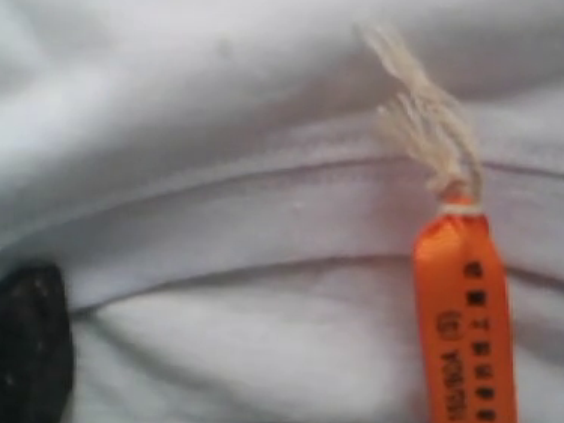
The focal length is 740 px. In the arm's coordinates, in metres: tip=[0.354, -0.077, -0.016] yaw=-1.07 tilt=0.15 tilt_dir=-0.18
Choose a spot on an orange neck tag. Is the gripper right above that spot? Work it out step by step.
Orange neck tag: pixel (466, 336)
Going straight down, the gripper lands at: (354, 298)
Error right in the image ≈ 0.016 m
Error up in the image ≈ 0.000 m
Image right, in the arm's axes = (cos(yaw), sin(yaw)) = (cos(-1.07), sin(-1.07)) = (0.480, -0.877)
Image up, in the arm's axes = (-sin(yaw), cos(yaw)) = (0.877, 0.480)
Move = error right × image right + error up × image up = 0.016 × (0.480, -0.877) + 0.000 × (0.877, 0.480) = (0.008, -0.014) m
New position = tip + move = (0.354, -0.077) + (0.008, -0.014) = (0.362, -0.091) m
Length of the move = √(0.008² + (-0.014)²) = 0.016 m
Lined up (within 0.02 m)? 0.016 < 0.02, so yes
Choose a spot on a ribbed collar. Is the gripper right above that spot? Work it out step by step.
Ribbed collar: pixel (247, 243)
Going straight down, the gripper lands at: (354, 298)
Error right in the image ≈ -0.017 m
Error up in the image ≈ 0.010 m
Image right, in the arm's axes = (cos(yaw), sin(yaw)) = (cos(-1.07), sin(-1.07)) = (0.480, -0.877)
Image up, in the arm's axes = (-sin(yaw), cos(yaw)) = (0.877, 0.480)
Move = error right × image right + error up × image up = -0.017 × (0.480, -0.877) + 0.010 × (0.877, 0.480) = (0.001, 0.020) m
New position = tip + move = (0.354, -0.077) + (0.001, 0.020) = (0.355, -0.057) m
Length of the move = √(0.001² + 0.020²) = 0.02002 m
Lined up (within 0.02 m)? 0.02002 ≥ 0.02, so no
